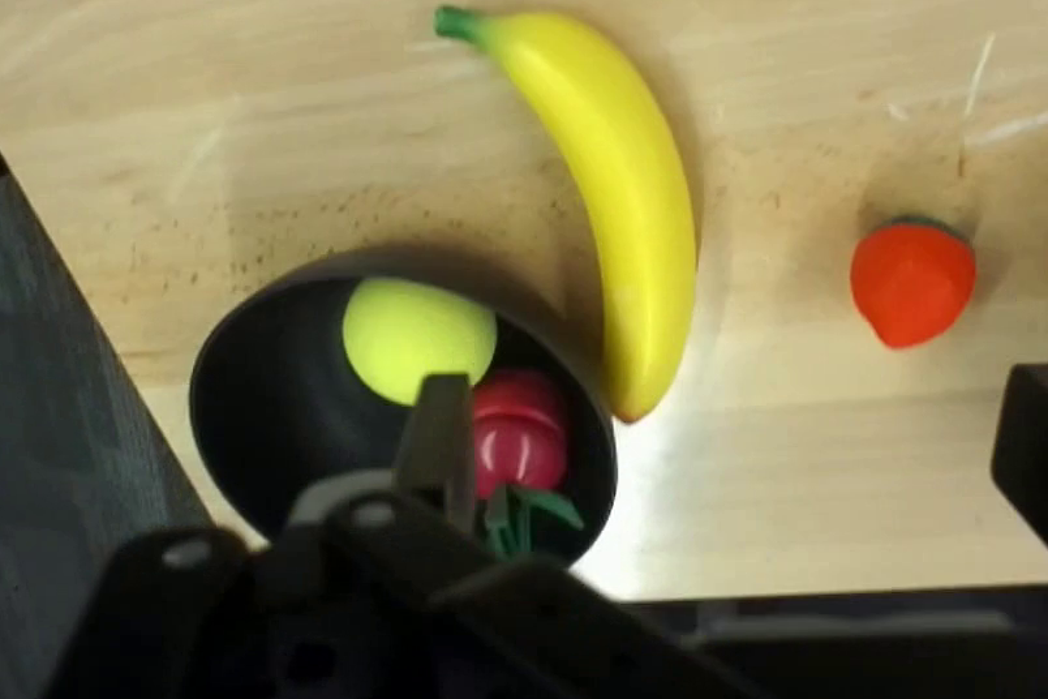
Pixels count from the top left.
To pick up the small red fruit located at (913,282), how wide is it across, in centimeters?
4.4 centimeters
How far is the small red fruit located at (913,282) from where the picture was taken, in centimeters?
33.1 centimeters
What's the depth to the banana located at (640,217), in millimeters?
333 millimeters
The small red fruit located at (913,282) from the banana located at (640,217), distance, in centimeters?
9.7 centimeters
